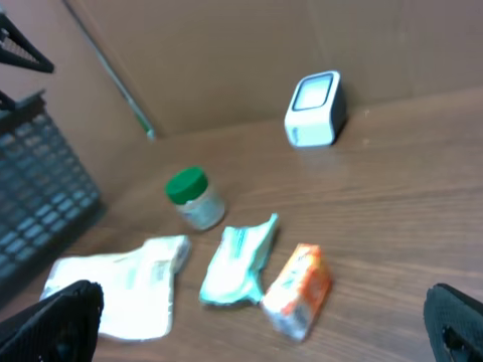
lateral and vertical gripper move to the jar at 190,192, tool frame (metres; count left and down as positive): +0.12, +0.14
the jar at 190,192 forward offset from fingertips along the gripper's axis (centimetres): 35
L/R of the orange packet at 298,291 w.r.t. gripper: right
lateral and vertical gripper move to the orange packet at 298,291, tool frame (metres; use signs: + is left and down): -0.02, +0.14
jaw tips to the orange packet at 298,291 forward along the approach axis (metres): 0.15
